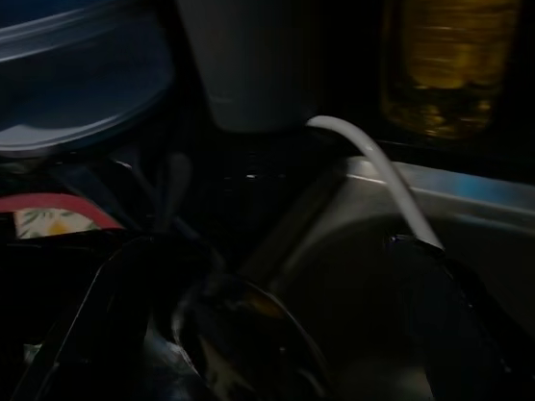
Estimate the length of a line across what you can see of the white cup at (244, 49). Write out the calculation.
Actual span ≈ 10.5 cm
Endpoints: (191, 50), (315, 48)
Span in the image = √((315 - 191)² + (50 - 48)²) = 124 px
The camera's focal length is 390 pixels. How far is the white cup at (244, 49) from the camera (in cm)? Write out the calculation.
Depth = focal length × actual span / span in the image = 390 × 10.5 / 124 = 33.0 cm
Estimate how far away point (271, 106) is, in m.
0.327
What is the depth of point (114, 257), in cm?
9.0
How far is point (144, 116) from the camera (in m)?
0.421
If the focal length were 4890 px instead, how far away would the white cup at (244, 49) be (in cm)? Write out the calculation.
Depth = focal length × actual span / span in the image = 4890 × 10.5 / 124 = 414.1 cm
